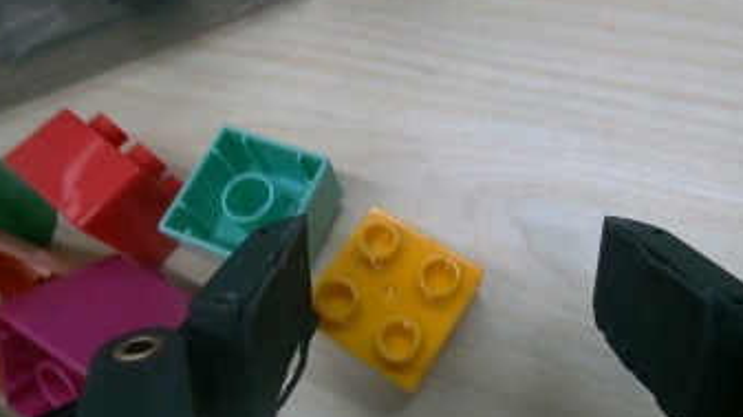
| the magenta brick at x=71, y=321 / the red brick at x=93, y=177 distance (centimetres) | 3.3 |
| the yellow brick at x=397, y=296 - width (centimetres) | 3.2 |
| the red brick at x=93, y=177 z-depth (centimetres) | 11.1 |
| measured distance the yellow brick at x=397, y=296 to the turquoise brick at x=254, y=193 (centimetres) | 4.7 |
